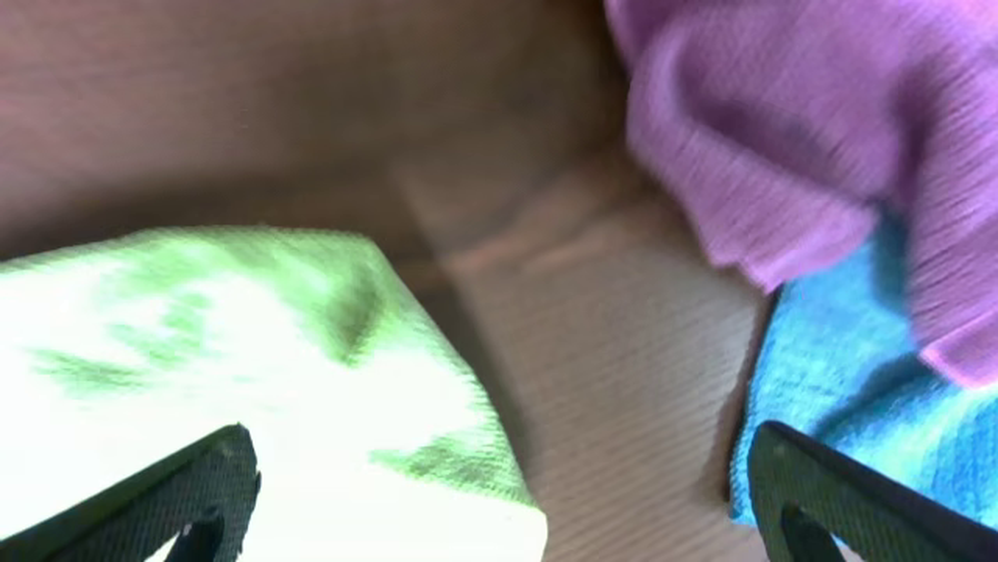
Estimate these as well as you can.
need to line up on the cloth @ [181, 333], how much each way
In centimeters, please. Shift 8.3cm left and 0.3cm up.
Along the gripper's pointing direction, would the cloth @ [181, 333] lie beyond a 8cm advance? No
